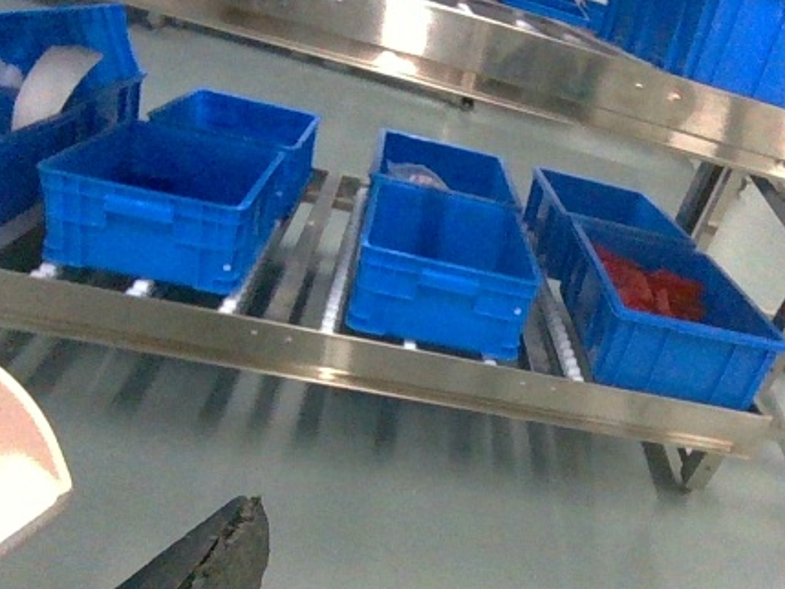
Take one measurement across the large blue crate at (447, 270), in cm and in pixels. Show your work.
True size ≈ 30.4 cm
Opposite edges: (360, 253), (536, 288)
Size in pixels = sqrt((536 - 360)^2 + (288 - 253)^2) = 179 px
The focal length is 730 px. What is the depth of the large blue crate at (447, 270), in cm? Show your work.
Depth = focal length * true size / size in pixels = 730 * 30.4 / 179 = 124.0 cm
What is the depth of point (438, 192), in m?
1.585
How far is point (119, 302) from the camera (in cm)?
118.3
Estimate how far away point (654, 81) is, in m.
1.010
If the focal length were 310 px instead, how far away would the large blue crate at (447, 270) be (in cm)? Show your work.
Depth = focal length * true size / size in pixels = 310 * 30.4 / 179 = 52.6 cm
